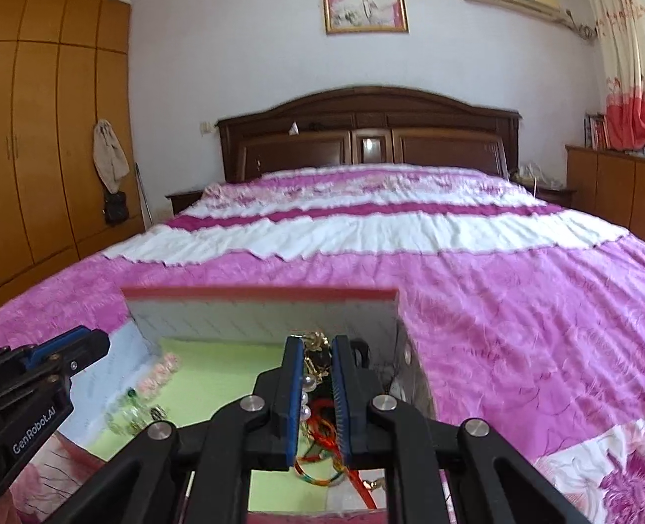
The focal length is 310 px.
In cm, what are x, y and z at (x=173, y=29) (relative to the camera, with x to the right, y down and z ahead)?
(-115.3, -185.3, 165.5)

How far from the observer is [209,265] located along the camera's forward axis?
49.3 cm

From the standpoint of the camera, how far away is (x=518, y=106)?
1564 millimetres

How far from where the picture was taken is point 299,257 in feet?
1.755

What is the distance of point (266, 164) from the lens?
1.864 meters

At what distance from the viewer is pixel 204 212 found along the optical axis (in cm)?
109.6

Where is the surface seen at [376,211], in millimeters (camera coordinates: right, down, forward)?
(149, -139, 829)

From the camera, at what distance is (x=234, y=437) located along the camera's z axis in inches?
2.34

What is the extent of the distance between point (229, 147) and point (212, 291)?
1957 mm

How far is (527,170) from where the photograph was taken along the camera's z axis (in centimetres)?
160.2

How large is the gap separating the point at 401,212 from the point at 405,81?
1.370 meters

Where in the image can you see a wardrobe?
(31, 162)

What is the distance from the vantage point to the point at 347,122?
178.6 cm

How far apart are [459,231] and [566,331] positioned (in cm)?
40.2

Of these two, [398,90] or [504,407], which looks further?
[398,90]

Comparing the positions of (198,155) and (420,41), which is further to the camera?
(198,155)

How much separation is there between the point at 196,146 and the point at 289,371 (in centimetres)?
231.0

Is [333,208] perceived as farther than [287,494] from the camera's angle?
Yes
